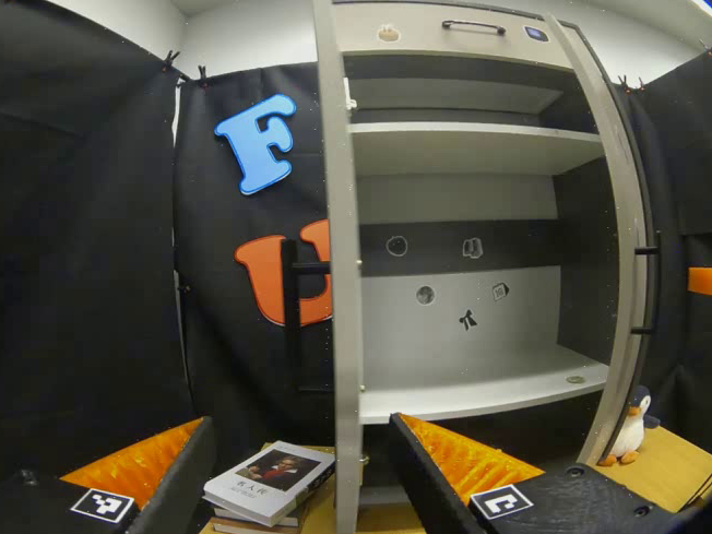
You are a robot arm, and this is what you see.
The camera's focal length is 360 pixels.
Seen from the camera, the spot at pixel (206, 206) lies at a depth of 38.2 inches.
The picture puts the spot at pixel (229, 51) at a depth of 53.7 inches.
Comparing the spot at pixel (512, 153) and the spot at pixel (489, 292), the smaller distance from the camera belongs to the spot at pixel (512, 153).
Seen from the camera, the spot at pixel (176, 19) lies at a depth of 49.8 inches.
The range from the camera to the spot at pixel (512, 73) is 19.0 inches.
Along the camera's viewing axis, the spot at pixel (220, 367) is 39.1 inches out.
